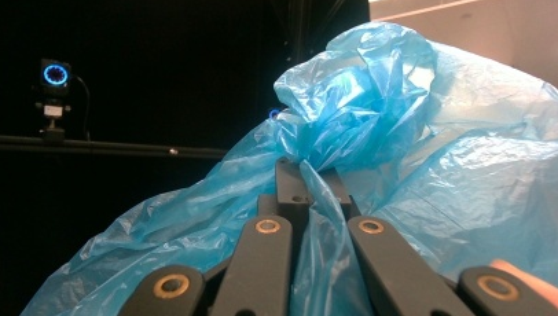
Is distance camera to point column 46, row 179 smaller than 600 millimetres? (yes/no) no
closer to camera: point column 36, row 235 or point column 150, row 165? point column 36, row 235
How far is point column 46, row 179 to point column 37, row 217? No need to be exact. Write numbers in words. one hundred twenty-four millimetres
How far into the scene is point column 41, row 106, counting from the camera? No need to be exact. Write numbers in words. eight hundred sixty-seven millimetres
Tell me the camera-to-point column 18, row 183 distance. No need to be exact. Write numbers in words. eight hundred seventy-four millimetres
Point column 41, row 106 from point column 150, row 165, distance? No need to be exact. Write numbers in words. three hundred eighty-one millimetres
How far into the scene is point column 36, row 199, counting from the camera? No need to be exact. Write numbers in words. nine hundred eleven millimetres
